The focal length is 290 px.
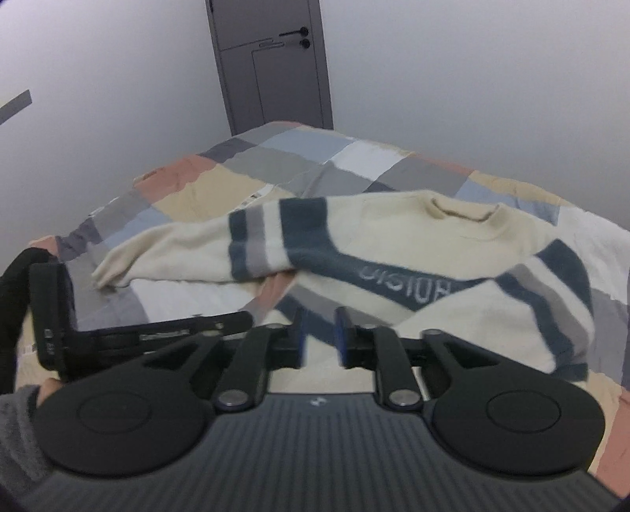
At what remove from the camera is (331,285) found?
1.283 ft

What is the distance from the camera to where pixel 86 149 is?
126.6 cm

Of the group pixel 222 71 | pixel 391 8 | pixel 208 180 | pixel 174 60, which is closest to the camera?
pixel 208 180

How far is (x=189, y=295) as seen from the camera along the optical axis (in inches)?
16.93

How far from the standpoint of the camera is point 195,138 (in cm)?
186.8

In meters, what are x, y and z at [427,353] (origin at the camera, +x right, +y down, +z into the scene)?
(0.033, 0.034, 0.081)

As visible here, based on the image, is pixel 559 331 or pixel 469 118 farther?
pixel 469 118

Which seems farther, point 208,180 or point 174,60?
point 174,60

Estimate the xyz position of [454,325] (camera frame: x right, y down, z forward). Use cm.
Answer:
(15.3, 9.4, 29.8)

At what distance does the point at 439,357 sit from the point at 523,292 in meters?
0.345

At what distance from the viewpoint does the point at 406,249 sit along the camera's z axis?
1.518 ft

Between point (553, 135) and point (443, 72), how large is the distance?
489 mm

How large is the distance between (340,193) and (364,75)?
2.755 feet

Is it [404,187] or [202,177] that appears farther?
[202,177]

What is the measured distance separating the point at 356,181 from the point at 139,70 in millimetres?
1660

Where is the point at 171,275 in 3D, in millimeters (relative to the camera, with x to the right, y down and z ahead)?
(-257, 57, 461)

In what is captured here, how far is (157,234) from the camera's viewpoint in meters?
0.490

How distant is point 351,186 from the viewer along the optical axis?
25.81 inches

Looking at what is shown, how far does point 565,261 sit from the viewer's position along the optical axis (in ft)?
1.100

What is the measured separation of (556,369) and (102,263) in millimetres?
750

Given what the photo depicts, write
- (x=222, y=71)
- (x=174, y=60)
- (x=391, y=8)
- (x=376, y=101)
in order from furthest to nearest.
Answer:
(x=222, y=71), (x=174, y=60), (x=376, y=101), (x=391, y=8)

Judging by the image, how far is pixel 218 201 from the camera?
2.199 ft

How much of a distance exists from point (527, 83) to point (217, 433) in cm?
117.8
